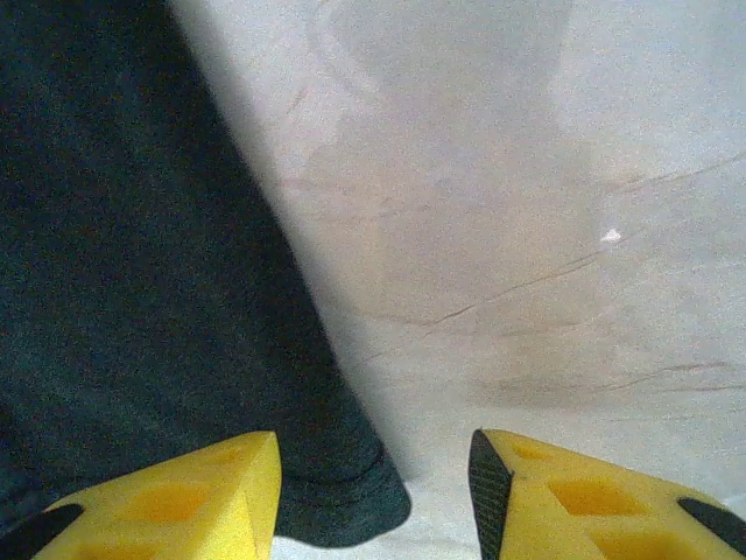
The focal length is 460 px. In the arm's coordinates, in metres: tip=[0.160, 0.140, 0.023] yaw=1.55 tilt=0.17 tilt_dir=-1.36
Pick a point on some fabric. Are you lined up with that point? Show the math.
Fabric: at (117, 233)
Where the gripper would land: (386, 395)
Error right in the image ≈ -0.062 m
Error up in the image ≈ 0.037 m
Image right, in the arm's axes = (cos(yaw), sin(yaw)) = (cos(1.55), sin(1.55)) = (0.021, 1.000)
Image up, in the arm's axes = (-sin(yaw), cos(yaw)) = (-1.000, 0.021)
Move = error right × image right + error up × image up = -0.062 × (0.021, 1.000) + 0.037 × (-1.000, 0.021) = (-0.038, -0.061) m
Goal = tip + move = (0.160, 0.140) + (-0.038, -0.061) = (0.122, 0.079) m
Length of the move = √((-0.038)² + (-0.061)²) = 0.072 m
Lined up (within 0.02 m)? 0.072 ≥ 0.02, so no
